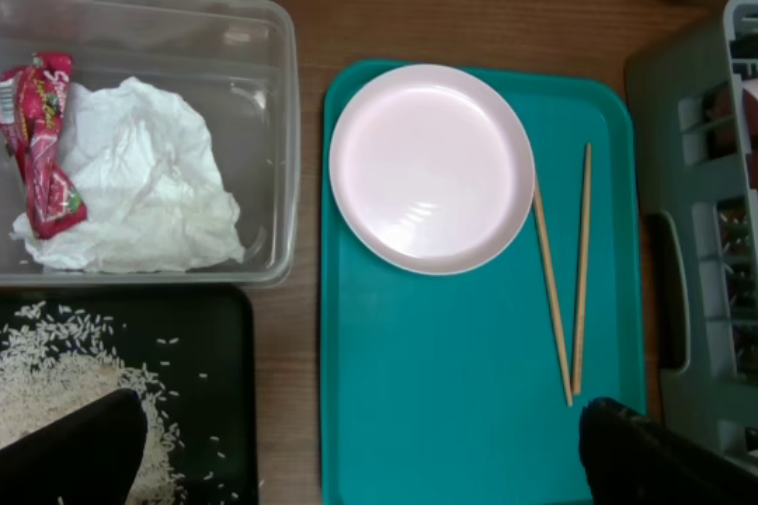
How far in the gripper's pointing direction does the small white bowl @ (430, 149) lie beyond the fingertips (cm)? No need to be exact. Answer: 34 centimetres
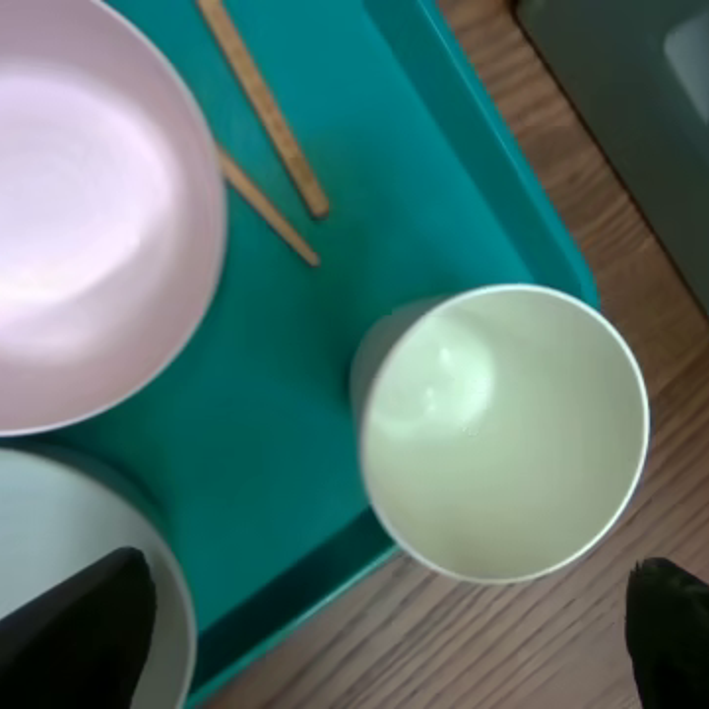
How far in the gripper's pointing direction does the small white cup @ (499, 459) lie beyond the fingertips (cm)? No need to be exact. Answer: 9 centimetres
